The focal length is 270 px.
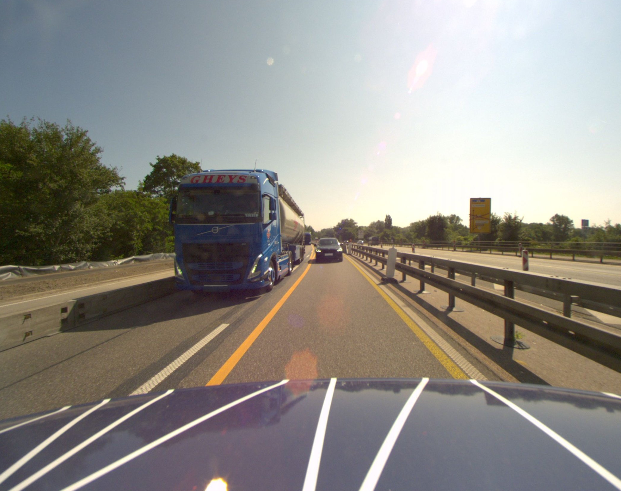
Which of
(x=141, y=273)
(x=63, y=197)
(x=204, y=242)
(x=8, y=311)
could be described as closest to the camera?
(x=204, y=242)

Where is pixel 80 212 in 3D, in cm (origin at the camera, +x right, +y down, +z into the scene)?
(-1306, -190, 1687)

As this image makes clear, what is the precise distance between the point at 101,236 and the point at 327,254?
50.1 feet

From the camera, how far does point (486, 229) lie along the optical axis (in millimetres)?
37102

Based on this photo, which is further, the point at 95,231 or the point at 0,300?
the point at 95,231

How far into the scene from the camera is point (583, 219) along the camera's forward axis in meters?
21.6

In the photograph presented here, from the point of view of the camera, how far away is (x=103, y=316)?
20.7 ft

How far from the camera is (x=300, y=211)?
1921 cm

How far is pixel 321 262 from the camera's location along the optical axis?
1928 cm

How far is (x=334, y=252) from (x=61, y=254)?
1709 cm

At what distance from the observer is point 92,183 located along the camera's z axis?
1796cm

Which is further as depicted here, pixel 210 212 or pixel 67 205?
pixel 67 205

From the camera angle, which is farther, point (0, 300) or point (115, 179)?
point (115, 179)

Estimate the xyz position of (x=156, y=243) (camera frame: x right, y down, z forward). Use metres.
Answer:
(-14.00, -0.15, 26.58)

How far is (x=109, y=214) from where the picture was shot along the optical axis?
2090 cm

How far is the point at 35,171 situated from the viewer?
14.3 metres

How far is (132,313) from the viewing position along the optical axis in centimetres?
708

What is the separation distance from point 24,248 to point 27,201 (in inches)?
109

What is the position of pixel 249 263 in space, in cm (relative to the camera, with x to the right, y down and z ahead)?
(-155, 47, 730)

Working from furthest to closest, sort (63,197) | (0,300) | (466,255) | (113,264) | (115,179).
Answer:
(466,255)
(113,264)
(115,179)
(63,197)
(0,300)

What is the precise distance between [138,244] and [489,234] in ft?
146

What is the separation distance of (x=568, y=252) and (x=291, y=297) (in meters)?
22.2

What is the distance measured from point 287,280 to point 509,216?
3622cm
